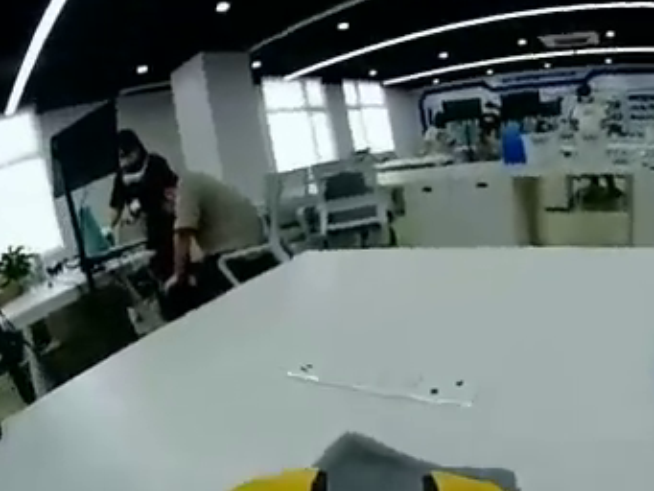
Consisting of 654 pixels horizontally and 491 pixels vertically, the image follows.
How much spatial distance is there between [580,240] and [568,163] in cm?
133.0

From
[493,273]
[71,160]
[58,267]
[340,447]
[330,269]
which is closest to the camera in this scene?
[340,447]

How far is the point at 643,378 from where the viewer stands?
34.2 cm

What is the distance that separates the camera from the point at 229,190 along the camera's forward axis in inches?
79.45

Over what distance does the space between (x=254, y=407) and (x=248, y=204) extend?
1660mm

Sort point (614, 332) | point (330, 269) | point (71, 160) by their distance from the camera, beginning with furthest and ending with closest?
point (71, 160)
point (330, 269)
point (614, 332)

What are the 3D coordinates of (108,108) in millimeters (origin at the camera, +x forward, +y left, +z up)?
(1530, 966, 616)

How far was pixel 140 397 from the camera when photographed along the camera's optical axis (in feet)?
1.877

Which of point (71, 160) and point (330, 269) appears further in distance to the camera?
point (71, 160)

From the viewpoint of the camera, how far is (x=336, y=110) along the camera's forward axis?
5.552 m

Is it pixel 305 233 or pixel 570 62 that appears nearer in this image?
pixel 305 233

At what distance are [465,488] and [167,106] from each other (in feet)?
16.281

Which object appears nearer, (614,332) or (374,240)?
(614,332)

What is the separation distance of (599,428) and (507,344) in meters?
0.210

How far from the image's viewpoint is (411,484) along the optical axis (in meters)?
0.301

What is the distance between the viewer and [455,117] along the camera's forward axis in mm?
4621

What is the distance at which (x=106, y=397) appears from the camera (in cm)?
58.8

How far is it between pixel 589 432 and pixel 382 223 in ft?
7.571

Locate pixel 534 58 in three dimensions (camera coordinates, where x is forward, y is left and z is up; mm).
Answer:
(4639, -2752, 2657)

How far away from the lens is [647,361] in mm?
366

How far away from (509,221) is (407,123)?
155.08 inches

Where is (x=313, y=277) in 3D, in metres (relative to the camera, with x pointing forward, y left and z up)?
(1.022, 0.034, -0.080)

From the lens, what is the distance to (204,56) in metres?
3.496
